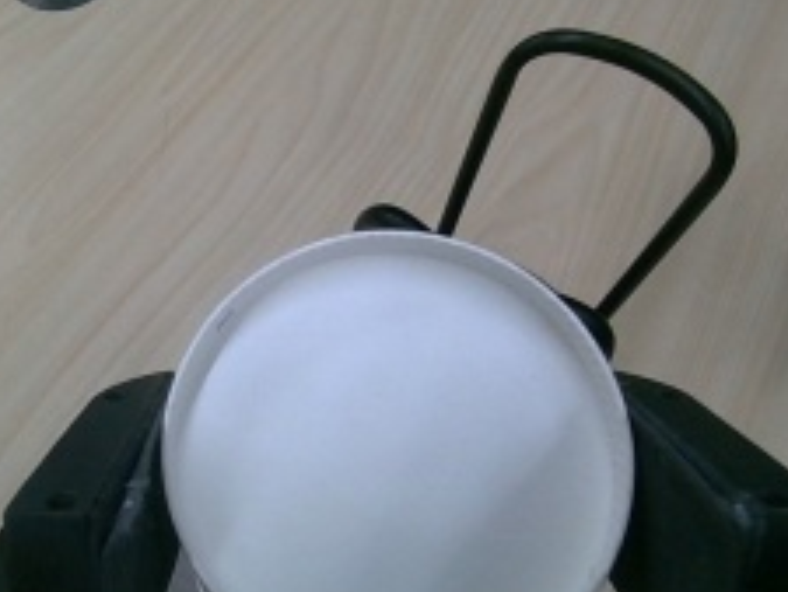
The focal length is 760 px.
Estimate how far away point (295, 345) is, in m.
0.086
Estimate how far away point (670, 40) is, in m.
0.389
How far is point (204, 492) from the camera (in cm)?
8.2
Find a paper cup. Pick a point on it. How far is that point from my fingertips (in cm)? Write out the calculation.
Where the fingertips would meet: at (377, 429), depth ≈ 11.4 cm
Paper cup: at (397, 436), depth ≈ 8.3 cm
Ahead = object depth - fingertip depth = 8.3 - 11.4 = -3.1 cm
Right of the fingertips ≈ 0.0 cm
Down from the fingertips ≈ -0.1 cm
Total distance = √(ahead² + right² + down²) = √((-3.1)² + 0.0² + (-0.1)²) = 3.1 cm
